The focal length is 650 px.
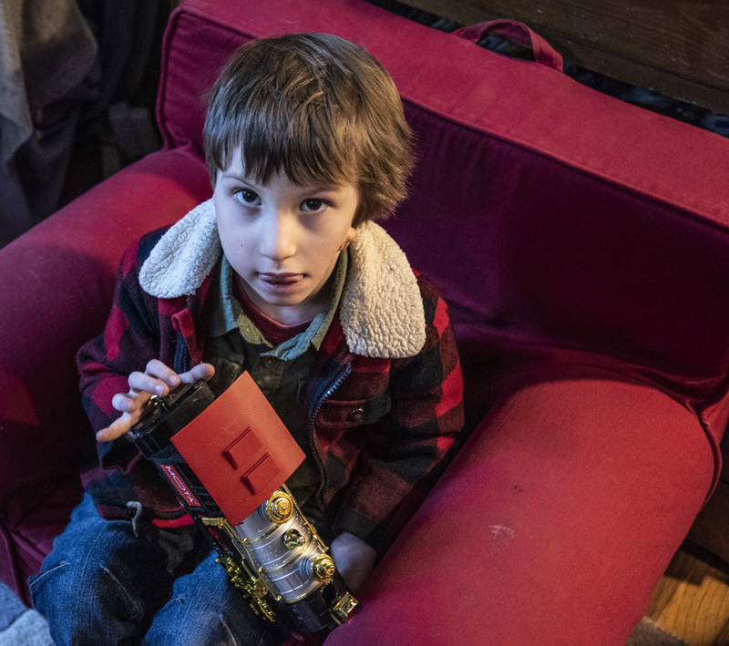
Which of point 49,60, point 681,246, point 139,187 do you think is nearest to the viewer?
point 681,246

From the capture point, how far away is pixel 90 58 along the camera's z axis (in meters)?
1.33

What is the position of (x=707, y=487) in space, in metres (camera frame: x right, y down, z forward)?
(0.45, 0.22, 0.86)

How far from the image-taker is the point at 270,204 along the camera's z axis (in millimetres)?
644

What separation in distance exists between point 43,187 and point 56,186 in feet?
0.09

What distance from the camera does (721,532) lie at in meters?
1.20

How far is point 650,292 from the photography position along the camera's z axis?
0.82 meters

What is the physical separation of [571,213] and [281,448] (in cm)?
47

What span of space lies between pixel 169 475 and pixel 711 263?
644 mm

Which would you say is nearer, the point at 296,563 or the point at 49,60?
the point at 296,563

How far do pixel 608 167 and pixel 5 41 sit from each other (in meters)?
1.05

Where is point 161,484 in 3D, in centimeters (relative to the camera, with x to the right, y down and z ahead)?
(-26, 21, 85)

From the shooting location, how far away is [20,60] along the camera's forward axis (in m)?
1.22

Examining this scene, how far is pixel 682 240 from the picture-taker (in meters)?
0.76

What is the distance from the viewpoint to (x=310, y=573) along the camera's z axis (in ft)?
2.18

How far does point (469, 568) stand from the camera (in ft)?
2.25

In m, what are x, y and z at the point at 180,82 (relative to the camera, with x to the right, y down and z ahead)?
(-0.30, -0.40, 1.08)

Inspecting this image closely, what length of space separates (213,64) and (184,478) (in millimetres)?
685

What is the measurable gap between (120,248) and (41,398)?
0.26 meters

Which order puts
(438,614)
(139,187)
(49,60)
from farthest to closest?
(49,60) > (139,187) > (438,614)

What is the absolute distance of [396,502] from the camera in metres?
0.84

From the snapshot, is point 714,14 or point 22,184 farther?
point 22,184

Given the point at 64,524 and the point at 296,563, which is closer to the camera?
the point at 296,563
